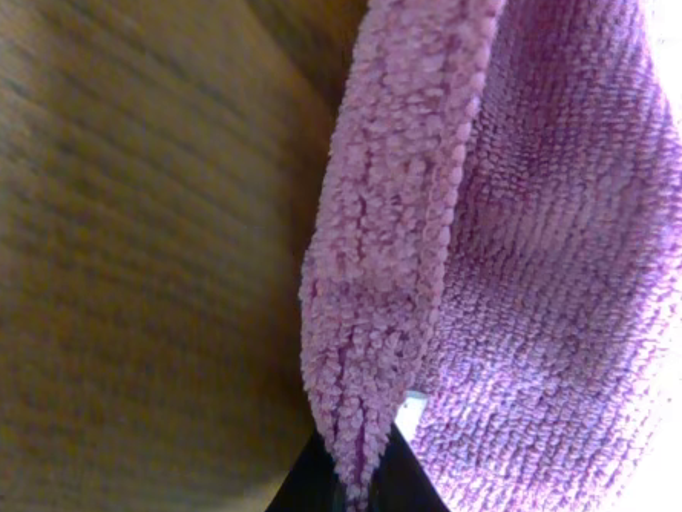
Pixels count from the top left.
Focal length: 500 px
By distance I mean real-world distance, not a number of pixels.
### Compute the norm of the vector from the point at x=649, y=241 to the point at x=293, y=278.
6.0 cm

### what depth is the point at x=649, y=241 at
8.3 cm

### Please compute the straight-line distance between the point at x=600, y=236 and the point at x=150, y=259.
7.3 cm

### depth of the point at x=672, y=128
8.2 cm

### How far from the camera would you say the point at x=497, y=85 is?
8.2 cm

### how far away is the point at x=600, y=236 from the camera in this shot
8.5 cm

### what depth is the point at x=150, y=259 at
6.7 cm

